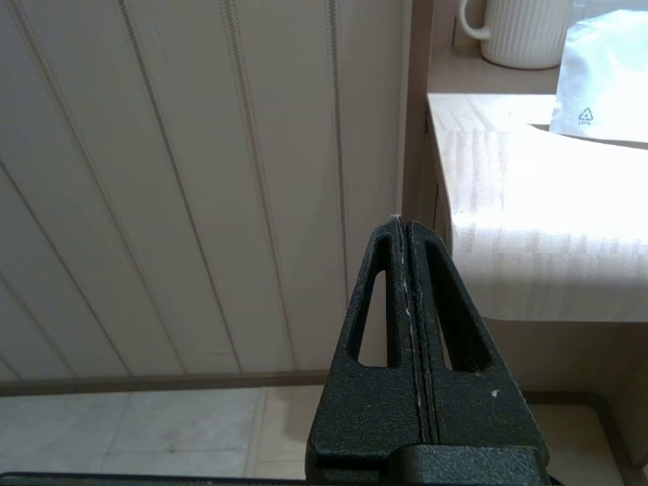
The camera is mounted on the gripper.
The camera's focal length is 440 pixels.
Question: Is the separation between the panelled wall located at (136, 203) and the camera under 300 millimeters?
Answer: no

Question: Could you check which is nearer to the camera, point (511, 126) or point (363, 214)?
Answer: point (511, 126)

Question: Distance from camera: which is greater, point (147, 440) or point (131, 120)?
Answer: point (147, 440)

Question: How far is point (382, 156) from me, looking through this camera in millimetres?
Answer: roughly 571 millimeters

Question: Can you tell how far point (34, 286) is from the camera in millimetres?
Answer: roughly 760 millimeters

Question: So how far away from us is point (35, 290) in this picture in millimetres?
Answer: roughly 767 millimeters

